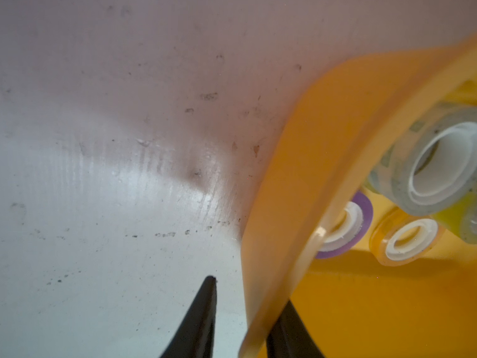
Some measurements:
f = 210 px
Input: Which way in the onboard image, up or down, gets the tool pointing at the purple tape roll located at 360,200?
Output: Up
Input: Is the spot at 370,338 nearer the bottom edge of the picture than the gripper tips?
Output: Yes
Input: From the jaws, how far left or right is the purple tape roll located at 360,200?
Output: Right 7.6 centimeters
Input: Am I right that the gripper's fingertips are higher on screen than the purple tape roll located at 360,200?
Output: No
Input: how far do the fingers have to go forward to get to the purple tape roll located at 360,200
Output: Approx. 4.7 centimeters
